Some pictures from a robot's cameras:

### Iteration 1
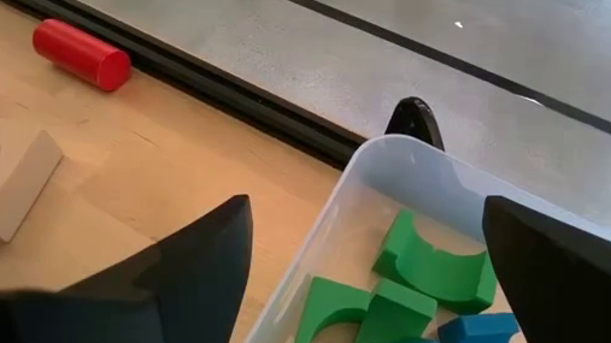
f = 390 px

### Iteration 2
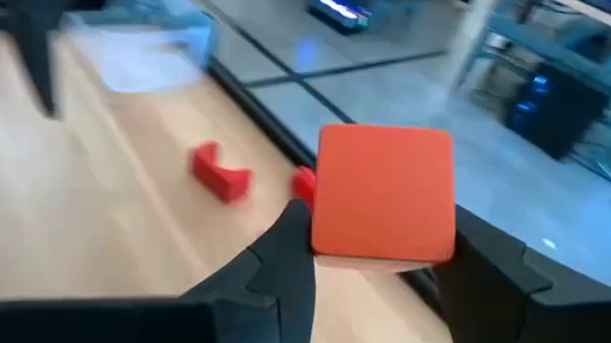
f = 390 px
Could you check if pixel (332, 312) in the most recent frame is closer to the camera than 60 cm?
yes
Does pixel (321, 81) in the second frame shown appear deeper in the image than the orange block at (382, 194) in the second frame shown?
yes
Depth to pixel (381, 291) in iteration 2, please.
36.0 cm
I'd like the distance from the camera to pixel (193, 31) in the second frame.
49.3 cm
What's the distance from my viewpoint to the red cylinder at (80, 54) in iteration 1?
27.5 cm
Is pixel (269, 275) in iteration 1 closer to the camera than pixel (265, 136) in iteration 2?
yes
